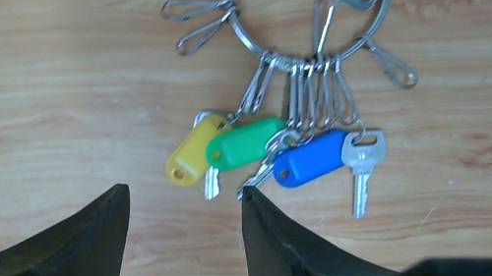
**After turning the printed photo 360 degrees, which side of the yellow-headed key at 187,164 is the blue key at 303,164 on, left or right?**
Right

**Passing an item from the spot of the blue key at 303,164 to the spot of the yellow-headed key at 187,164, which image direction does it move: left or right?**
Left

